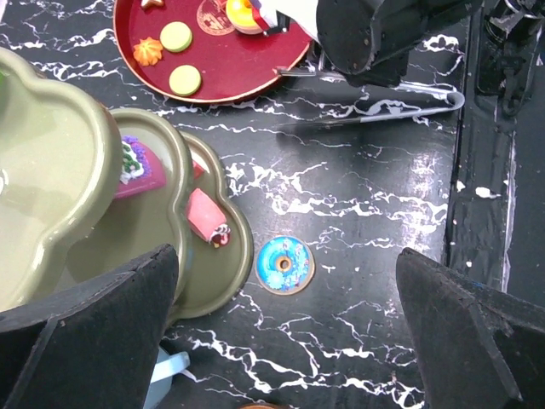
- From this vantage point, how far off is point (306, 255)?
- 16.9 in.
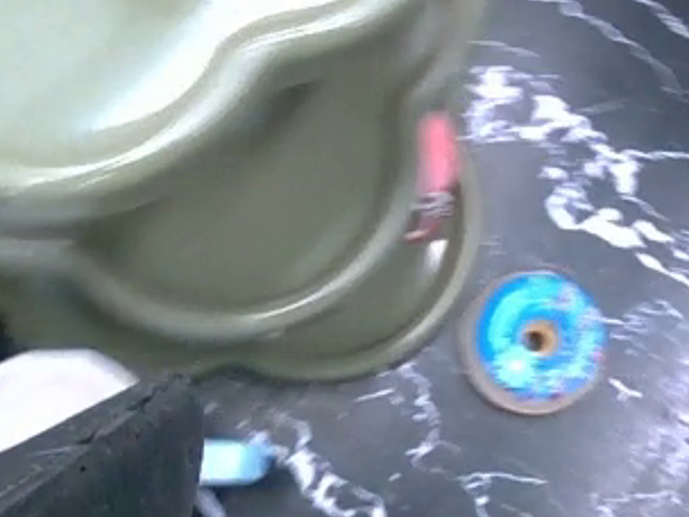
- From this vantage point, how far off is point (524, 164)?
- 20.2 in.
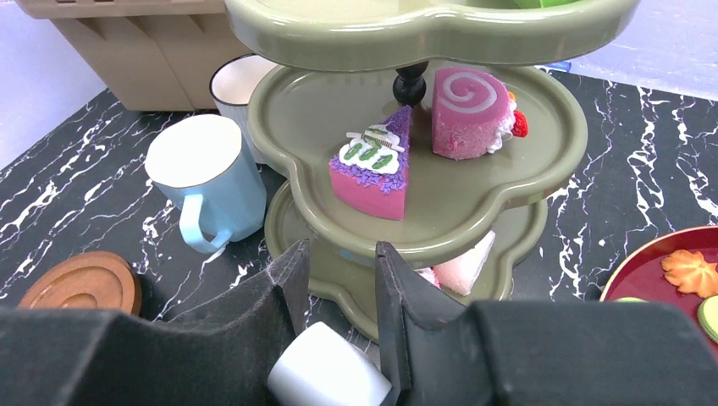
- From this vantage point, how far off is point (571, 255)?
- 13.6 in.
